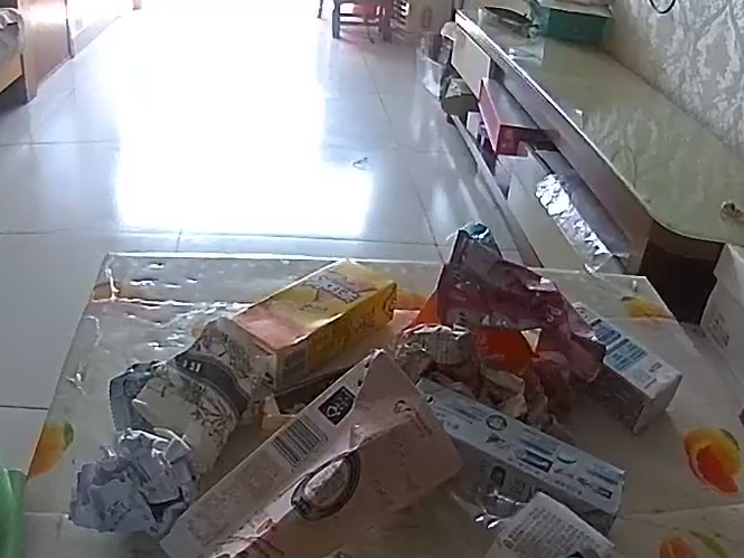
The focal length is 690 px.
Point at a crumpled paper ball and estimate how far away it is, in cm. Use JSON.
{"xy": [128, 491], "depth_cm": 34.9}
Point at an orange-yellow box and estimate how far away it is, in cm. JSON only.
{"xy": [311, 312], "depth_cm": 49.6}
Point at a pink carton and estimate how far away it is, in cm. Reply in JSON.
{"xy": [318, 491], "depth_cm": 33.2}
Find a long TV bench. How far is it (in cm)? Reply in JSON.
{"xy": [620, 141], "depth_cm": 108.2}
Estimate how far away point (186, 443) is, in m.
0.391
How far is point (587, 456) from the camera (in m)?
0.368
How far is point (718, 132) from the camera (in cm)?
121.4
